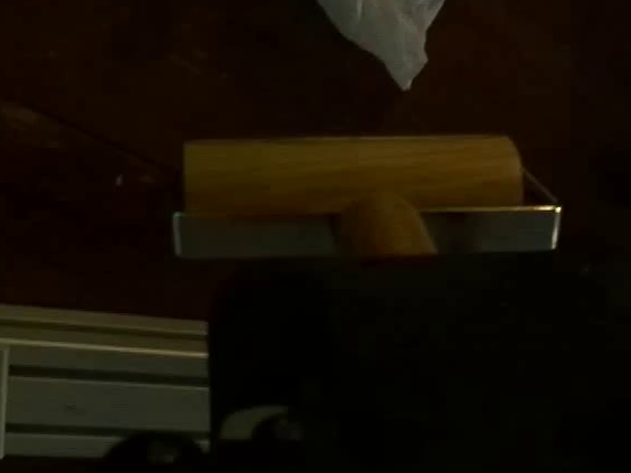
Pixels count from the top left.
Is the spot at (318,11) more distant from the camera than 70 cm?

No.

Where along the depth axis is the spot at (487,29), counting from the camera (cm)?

45.9 cm.

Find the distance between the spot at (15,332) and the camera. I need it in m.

0.442 m.

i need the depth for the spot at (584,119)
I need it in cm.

49.8 cm.

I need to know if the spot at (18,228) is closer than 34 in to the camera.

Yes.

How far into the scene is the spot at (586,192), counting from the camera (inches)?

20.6 in.

